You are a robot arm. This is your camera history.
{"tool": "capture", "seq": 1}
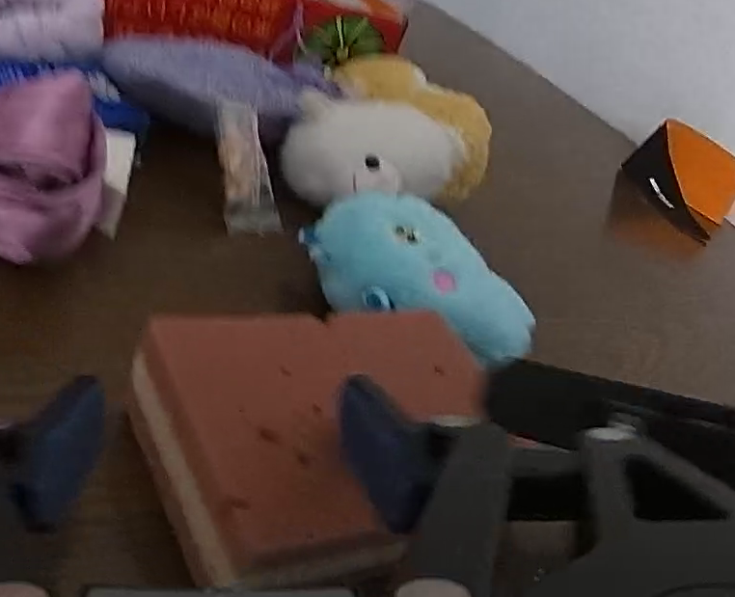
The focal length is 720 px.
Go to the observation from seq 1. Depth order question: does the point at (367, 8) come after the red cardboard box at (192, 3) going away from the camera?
Yes
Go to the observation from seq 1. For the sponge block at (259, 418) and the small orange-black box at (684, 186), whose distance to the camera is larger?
The small orange-black box.
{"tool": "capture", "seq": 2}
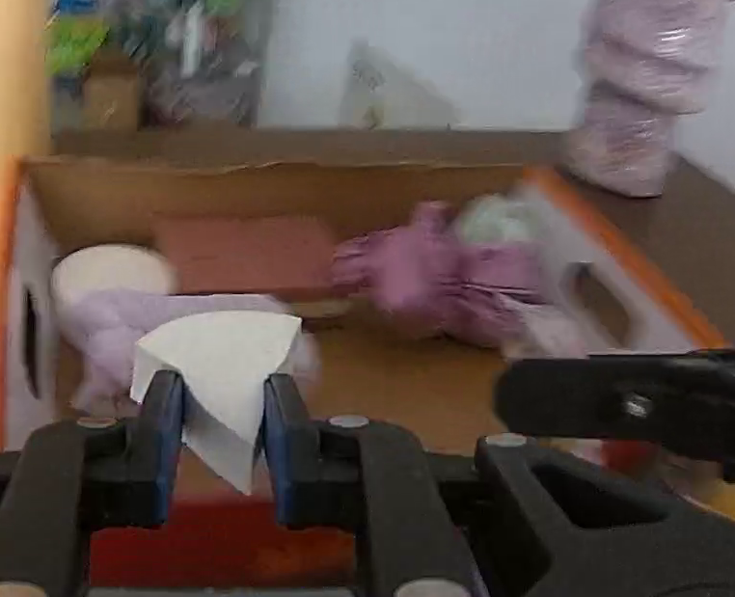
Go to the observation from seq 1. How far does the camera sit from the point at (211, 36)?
Looks like 0.355 m.
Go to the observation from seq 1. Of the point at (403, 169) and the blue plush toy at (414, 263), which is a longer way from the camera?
The point at (403, 169) is deeper.
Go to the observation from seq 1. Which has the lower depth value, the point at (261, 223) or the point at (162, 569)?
Pretty sure it's the point at (162, 569).
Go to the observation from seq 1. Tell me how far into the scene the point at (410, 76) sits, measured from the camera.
Roughly 0.373 m.
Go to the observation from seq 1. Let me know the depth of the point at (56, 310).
It's 0.208 m away.
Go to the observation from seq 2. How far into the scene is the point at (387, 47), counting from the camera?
Depth: 1.454 m.
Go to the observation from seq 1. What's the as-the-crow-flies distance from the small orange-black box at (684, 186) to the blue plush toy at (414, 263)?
That's roughly 0.478 m.
